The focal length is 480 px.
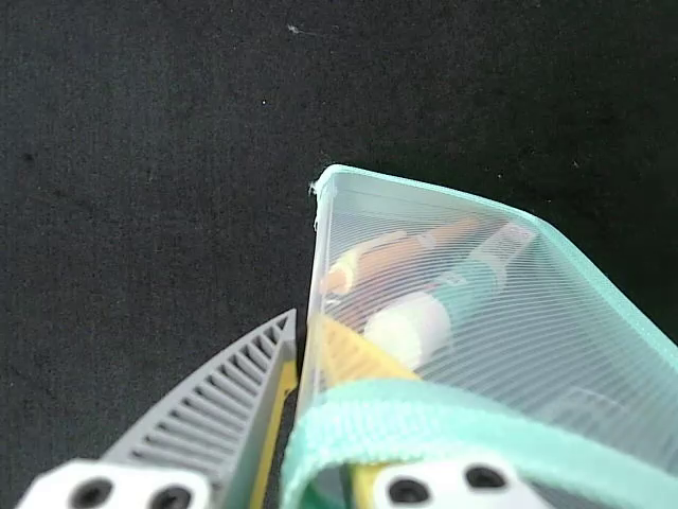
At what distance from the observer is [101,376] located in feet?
0.855

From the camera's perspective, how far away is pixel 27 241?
257 mm

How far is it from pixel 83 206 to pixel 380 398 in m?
0.220

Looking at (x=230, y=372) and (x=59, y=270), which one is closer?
(x=230, y=372)

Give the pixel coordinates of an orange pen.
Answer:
[413, 249]

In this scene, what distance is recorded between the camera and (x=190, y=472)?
3.11 inches

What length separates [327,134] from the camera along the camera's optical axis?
0.251 metres

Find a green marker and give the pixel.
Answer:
(466, 287)

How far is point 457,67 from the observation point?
0.817ft

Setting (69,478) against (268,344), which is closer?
(69,478)

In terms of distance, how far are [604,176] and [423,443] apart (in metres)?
0.224

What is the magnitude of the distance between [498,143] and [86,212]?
8.62 inches

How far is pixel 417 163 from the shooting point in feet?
0.826

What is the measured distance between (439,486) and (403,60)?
0.222m

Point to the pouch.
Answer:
(509, 351)

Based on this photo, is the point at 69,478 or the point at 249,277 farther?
the point at 249,277

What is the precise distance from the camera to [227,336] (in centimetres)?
25.9

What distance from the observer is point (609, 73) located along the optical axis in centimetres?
24.8

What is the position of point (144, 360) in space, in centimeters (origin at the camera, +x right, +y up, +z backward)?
(-9.8, -6.0, -26.0)

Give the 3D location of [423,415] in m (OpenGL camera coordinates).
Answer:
(0.017, -0.030, -0.087)
